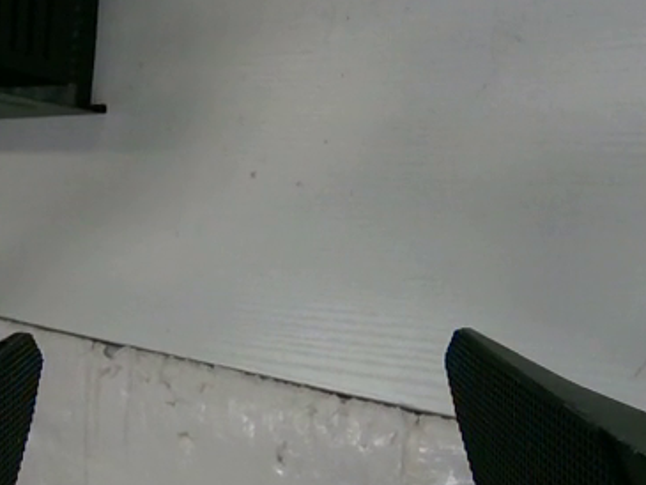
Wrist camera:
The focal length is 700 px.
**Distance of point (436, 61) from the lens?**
35.0 centimetres

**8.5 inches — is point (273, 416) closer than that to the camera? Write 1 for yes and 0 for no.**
0

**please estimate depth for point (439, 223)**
34.7 centimetres

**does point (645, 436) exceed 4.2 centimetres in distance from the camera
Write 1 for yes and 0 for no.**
1

